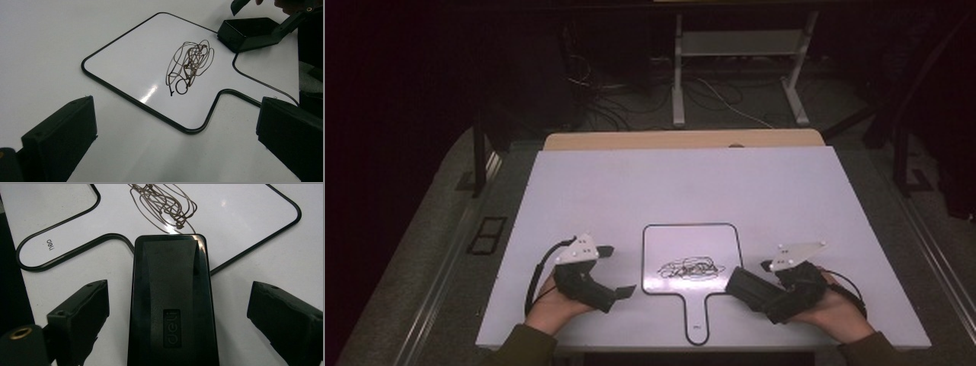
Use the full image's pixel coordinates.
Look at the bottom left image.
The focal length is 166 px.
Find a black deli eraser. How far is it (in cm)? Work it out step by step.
Pixel: (171, 298)
Endpoints: (132, 300), (212, 300)
Size in pixels = 212 - 132 = 80 px
Actual size ≈ 4.7 cm
Depth = focal length * actual size / size in pixels = 166 * 4.7 / 80 = 9.8 cm
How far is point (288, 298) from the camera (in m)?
0.07
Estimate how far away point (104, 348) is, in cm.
11.8
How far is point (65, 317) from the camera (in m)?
0.06
